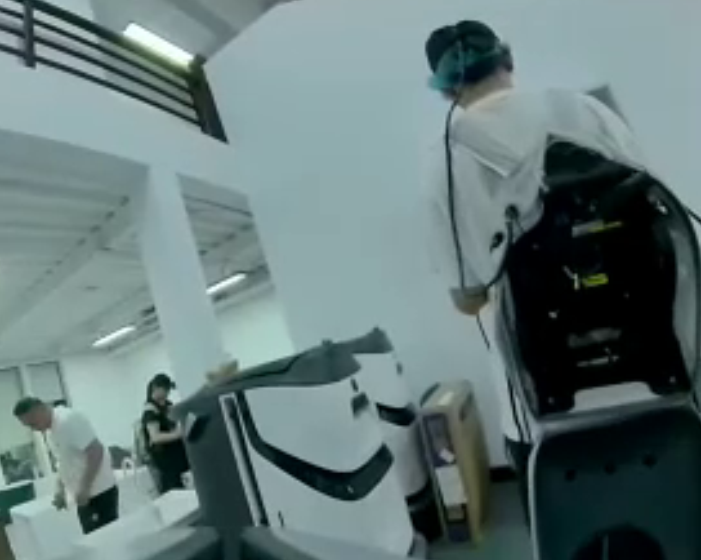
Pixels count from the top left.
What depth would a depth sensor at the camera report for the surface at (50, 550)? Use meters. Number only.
2.3

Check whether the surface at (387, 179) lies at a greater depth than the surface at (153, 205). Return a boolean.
true

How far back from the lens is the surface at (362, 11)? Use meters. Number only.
2.6

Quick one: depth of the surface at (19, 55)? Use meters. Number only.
1.6

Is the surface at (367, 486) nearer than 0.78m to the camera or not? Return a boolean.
false

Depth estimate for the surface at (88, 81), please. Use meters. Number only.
2.0

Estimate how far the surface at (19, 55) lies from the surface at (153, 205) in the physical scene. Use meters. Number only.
1.2

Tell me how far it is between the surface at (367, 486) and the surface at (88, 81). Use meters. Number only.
2.7

